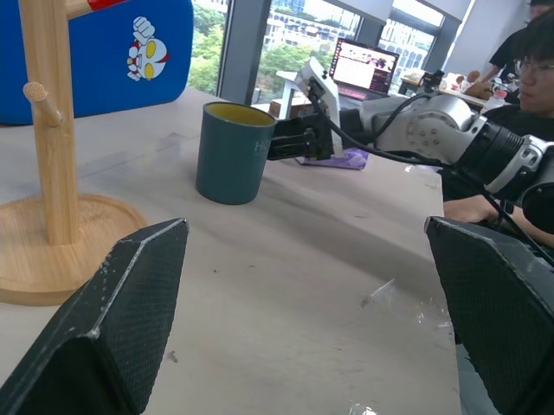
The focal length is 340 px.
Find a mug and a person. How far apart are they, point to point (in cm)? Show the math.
Mug: pixel (232, 150), depth ≈ 34.7 cm
Person: pixel (535, 52), depth ≈ 81.0 cm
Gap across the image ≈ 74.0 cm
Depth gap = 81.0 - 34.7 = 46.3 cm
Total distance = √(gap across the image² + depth gap²) = √(74.0² + 46.3²) = 87.3 cm
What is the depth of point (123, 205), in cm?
29.8
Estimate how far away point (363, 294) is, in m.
0.29
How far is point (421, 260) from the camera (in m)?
0.35
